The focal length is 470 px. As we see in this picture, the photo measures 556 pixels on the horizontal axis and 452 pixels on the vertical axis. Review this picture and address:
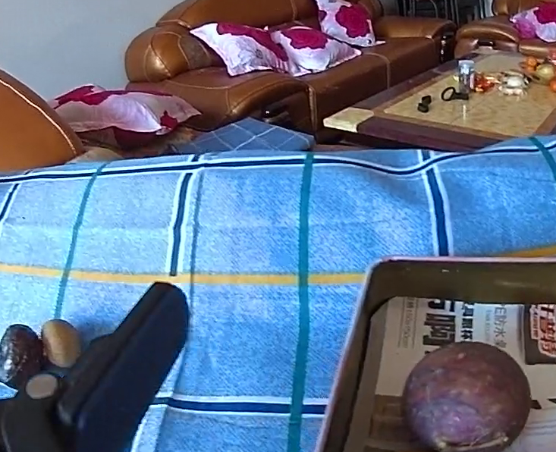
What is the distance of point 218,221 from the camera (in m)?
0.282

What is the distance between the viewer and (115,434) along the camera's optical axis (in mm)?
80

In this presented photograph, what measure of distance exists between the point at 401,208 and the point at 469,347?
0.113 m

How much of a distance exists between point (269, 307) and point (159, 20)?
101.14 inches

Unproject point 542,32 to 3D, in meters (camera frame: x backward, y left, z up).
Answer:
(-2.556, -1.757, 1.282)

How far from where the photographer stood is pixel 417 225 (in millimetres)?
251

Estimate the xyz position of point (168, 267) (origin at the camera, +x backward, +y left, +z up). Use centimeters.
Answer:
(-27.7, 6.7, -2.6)

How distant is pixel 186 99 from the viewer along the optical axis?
1917 mm

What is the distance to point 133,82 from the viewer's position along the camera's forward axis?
7.733 ft

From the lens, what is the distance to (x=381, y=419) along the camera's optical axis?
0.628 feet

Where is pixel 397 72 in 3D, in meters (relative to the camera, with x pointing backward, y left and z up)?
(-2.552, -0.690, 0.899)

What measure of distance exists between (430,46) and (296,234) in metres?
2.980

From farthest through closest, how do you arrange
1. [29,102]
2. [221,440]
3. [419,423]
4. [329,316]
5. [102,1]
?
[102,1] → [29,102] → [329,316] → [221,440] → [419,423]

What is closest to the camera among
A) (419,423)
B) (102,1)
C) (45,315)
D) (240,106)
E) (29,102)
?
(419,423)

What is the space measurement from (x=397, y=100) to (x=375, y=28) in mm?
1769

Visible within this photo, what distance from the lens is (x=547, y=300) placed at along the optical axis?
20.7cm

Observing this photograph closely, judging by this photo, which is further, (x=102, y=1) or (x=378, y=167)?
(x=102, y=1)

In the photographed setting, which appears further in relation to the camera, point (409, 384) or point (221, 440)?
point (221, 440)

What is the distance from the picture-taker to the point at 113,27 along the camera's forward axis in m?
2.251

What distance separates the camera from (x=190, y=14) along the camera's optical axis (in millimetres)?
2330

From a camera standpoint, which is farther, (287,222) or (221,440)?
(287,222)

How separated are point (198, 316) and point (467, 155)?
0.192 metres

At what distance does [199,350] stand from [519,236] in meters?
0.189
